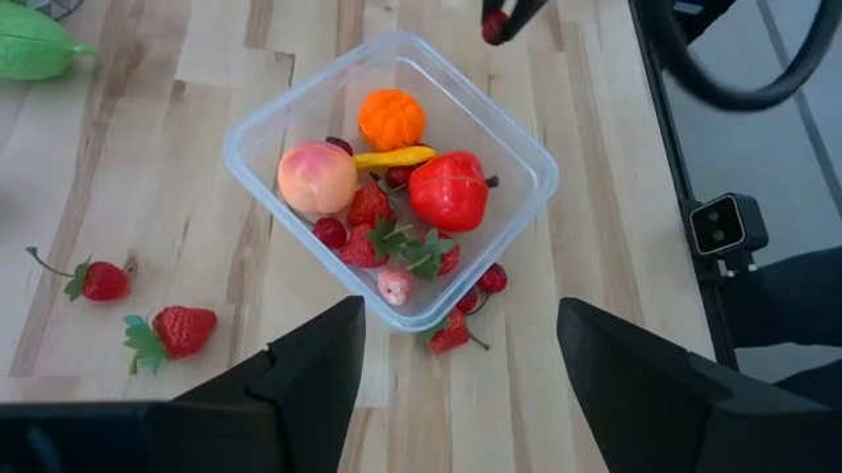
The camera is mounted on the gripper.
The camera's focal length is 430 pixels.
Question: Tell me the width of the large red fruit at column 449, row 188 in the real world.
Answer: Around 0.056 meters across.

Question: Give me the depth of the large red fruit at column 449, row 188.
Answer: Roughly 0.297 meters from the viewpoint.

Question: The smaller berry at column 329, row 229 is how far from the camera?
Answer: It's about 0.296 meters away.

